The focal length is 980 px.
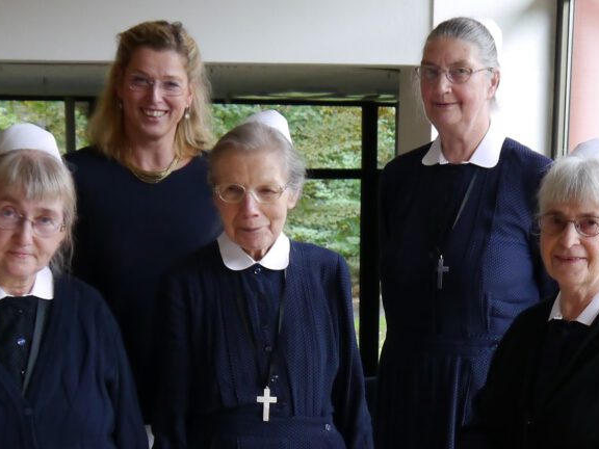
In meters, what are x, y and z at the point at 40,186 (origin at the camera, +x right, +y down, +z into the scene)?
(-0.59, -0.09, 2.22)

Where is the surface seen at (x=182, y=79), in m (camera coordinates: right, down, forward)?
(-0.33, -0.40, 2.72)

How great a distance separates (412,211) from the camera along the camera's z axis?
2.86 m

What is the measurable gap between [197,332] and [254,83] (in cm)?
328

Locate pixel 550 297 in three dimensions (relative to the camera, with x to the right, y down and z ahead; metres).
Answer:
(0.57, 0.17, 2.24)

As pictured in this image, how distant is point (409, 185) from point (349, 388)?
0.75 metres

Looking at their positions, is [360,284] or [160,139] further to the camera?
[360,284]

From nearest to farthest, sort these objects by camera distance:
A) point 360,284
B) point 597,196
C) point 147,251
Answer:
point 597,196
point 147,251
point 360,284

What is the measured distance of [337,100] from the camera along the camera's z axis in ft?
20.5

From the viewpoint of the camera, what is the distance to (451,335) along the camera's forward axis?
2.72 metres

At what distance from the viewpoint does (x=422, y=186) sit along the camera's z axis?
2.86 metres

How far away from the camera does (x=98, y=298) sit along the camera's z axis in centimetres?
236

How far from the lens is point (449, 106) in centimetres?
274

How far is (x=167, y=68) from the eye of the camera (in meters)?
2.70

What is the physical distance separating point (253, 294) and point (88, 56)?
8.82 ft

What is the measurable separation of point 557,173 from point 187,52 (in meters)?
1.12

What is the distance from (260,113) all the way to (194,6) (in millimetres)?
2344

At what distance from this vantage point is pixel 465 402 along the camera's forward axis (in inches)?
107

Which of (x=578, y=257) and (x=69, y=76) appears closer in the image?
(x=578, y=257)

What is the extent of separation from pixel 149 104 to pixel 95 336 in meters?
0.72

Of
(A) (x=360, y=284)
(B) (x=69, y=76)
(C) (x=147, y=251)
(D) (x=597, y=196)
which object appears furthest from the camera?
(A) (x=360, y=284)

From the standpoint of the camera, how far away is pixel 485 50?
274 centimetres

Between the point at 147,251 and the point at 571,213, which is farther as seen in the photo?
the point at 147,251
